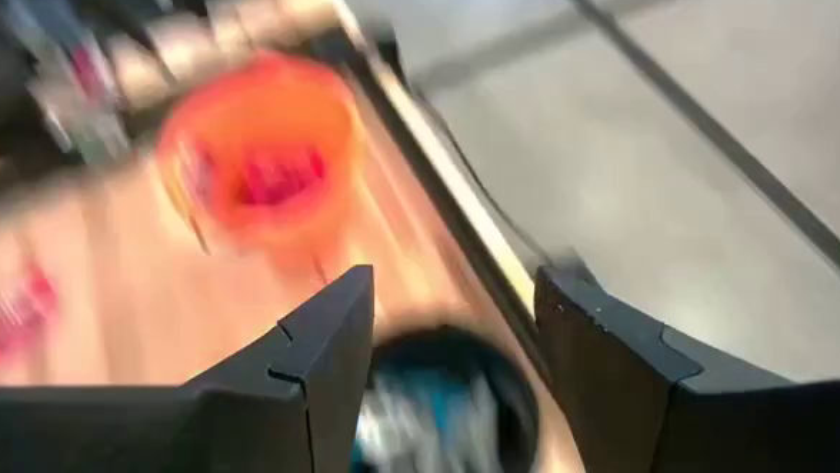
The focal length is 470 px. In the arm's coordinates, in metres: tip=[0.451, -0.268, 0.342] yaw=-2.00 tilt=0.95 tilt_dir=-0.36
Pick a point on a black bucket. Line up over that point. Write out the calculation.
Black bucket: pixel (445, 350)
Spot straight below the gripper: (469, 452)
Error right in the picture ≈ -0.016 m
Error up in the picture ≈ 0.071 m
Picture right, in the arm's axes = (cos(yaw), sin(yaw)) = (cos(-2.00), sin(-2.00)) = (-0.416, -0.909)
Picture up, in the arm's axes = (-sin(yaw), cos(yaw)) = (0.909, -0.416)
Move = error right × picture right + error up × picture up = -0.016 × (-0.416, -0.909) + 0.071 × (0.909, -0.416) = (0.071, -0.015) m
New position = tip + move = (0.451, -0.268) + (0.071, -0.015) = (0.522, -0.283) m
Length of the move = √(0.071² + (-0.015)²) = 0.073 m
Lined up before the move (within 0.02 m)? 0.073 ≥ 0.02, so no
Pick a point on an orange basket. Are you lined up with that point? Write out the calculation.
Orange basket: pixel (257, 146)
Spot straight below the gripper: (469, 452)
Error right in the picture ≈ -0.202 m
Error up in the picture ≈ 0.275 m
Picture right, in the arm's axes = (cos(yaw), sin(yaw)) = (cos(-2.00), sin(-2.00)) = (-0.416, -0.909)
Picture up, in the arm's axes = (-sin(yaw), cos(yaw)) = (0.909, -0.416)
Move = error right × picture right + error up × picture up = -0.202 × (-0.416, -0.909) + 0.275 × (0.909, -0.416) = (0.334, 0.069) m
New position = tip + move = (0.451, -0.268) + (0.334, 0.069) = (0.785, -0.199) m
Length of the move = √(0.334² + 0.069²) = 0.341 m
Lined up (within 0.02 m)? 0.341 ≥ 0.02, so no
